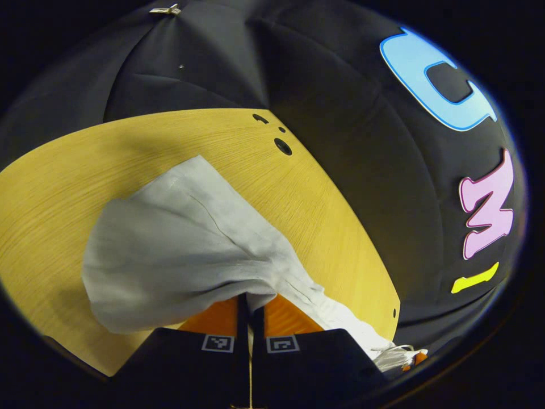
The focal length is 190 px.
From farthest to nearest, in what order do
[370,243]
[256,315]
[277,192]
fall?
[370,243] → [277,192] → [256,315]

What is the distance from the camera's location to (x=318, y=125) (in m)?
0.445

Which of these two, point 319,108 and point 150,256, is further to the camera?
point 319,108

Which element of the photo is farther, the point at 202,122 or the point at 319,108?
the point at 319,108

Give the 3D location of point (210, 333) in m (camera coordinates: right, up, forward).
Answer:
(-0.026, -0.067, 0.059)

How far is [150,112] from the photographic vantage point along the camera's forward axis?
0.373 m

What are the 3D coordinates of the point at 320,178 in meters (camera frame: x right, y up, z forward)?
(0.130, 0.079, 0.474)

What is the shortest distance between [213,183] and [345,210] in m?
0.415

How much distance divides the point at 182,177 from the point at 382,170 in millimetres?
454

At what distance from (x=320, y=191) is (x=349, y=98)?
0.896ft

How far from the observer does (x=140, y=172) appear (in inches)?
5.37

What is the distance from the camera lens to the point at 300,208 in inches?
12.52

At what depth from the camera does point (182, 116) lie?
221mm

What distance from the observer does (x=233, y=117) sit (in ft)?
1.082

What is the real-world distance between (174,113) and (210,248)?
22.9 centimetres

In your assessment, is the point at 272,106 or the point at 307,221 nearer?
the point at 307,221

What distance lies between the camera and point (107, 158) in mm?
113

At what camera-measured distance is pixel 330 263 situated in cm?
30.1

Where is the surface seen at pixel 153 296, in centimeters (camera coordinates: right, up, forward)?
(-7.6, -7.0, 8.6)

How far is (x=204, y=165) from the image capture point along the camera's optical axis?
0.190 meters

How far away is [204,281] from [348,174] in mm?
489

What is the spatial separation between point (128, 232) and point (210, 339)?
100mm

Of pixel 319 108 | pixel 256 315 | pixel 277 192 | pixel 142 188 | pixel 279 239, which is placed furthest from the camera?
pixel 319 108
